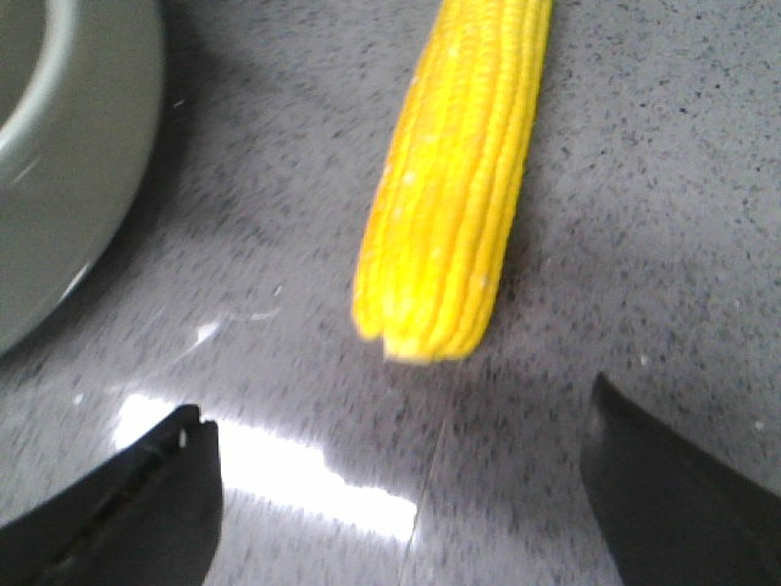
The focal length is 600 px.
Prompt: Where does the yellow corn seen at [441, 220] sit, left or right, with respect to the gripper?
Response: Should be right.

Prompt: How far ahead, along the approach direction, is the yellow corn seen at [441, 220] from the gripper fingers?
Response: Close to 98mm.

